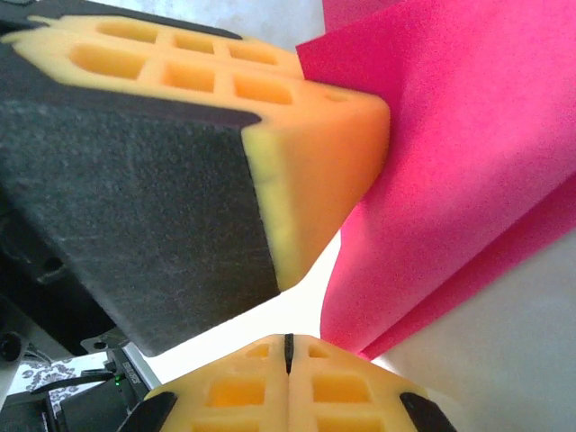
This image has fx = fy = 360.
Between the spot at pixel (254,69) and the spot at pixel (151,122), the object deeper in the scene is the spot at pixel (254,69).
In the real scene, the spot at pixel (517,362) and the spot at pixel (254,69) are separated by 7.4 centimetres, point to point.
In the real scene, the spot at pixel (45,312) and the spot at pixel (488,264) are separated by 8.8 centimetres, point to point.
